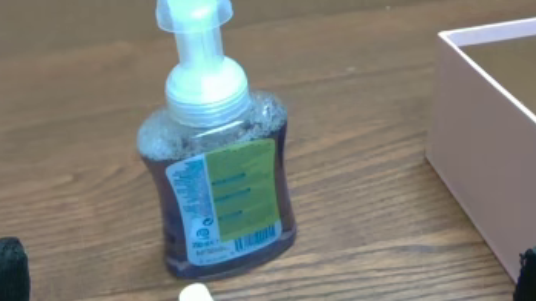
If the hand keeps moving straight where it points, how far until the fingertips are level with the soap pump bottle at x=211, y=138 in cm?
14.4 cm

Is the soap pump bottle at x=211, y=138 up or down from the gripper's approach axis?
down

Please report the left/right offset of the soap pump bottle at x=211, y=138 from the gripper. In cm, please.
left: 3.3 cm

